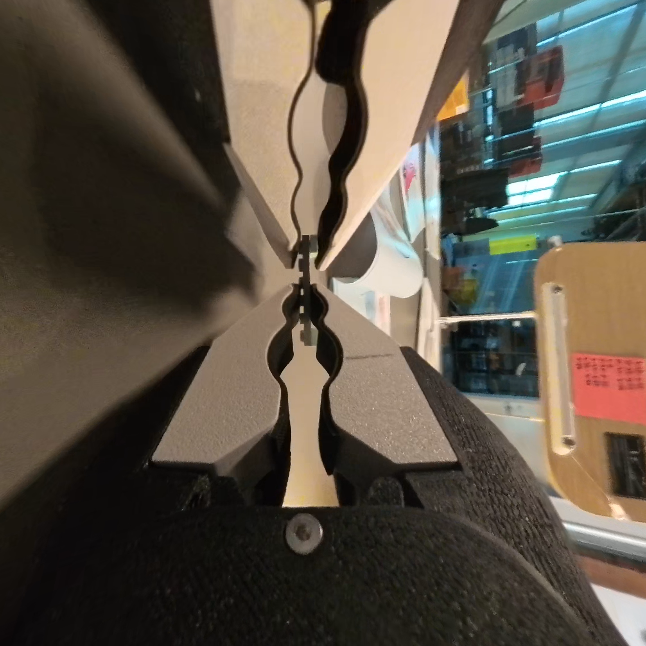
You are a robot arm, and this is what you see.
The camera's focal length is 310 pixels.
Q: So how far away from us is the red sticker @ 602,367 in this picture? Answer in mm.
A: The camera is 416 mm from the red sticker @ 602,367.
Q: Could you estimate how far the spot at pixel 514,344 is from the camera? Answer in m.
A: Estimated at 4.399 m.
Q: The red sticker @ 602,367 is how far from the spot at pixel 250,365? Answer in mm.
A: Roughly 495 mm in a straight line.
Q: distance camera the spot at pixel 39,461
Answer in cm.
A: Its depth is about 7.4 cm.
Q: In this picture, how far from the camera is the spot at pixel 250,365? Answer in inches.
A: Roughly 3.5 in from the viewpoint.
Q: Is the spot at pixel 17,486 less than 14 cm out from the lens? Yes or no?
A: yes
